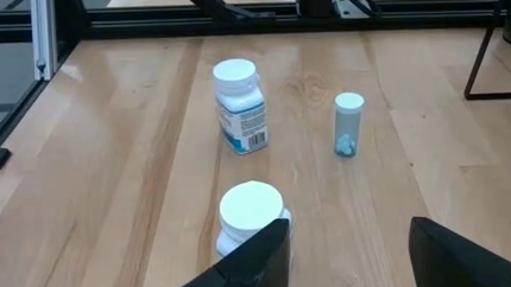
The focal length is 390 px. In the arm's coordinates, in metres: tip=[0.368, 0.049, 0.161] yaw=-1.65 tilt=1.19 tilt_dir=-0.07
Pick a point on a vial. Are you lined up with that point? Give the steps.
Vial: pixel (347, 123)
Spot straight below the gripper: below the picture
Error right in the picture ≈ 0.020 m
Error up in the picture ≈ 0.229 m
Picture right, in the arm's axes = (cos(yaw), sin(yaw)) = (cos(-1.65), sin(-1.65)) = (-0.079, -0.997)
Picture up, in the arm's axes = (-sin(yaw), cos(yaw)) = (0.997, -0.079)
Move = error right × picture right + error up × picture up = 0.020 × (-0.079, -0.997) + 0.229 × (0.997, -0.079) = (0.227, -0.038) m
Goal = tip + move = (0.368, 0.049) + (0.227, -0.038) = (0.595, 0.011) m
Length of the move = √(0.227² + (-0.038)²) = 0.230 m
Lined up (within 0.02 m)? 0.230 ≥ 0.02, so no
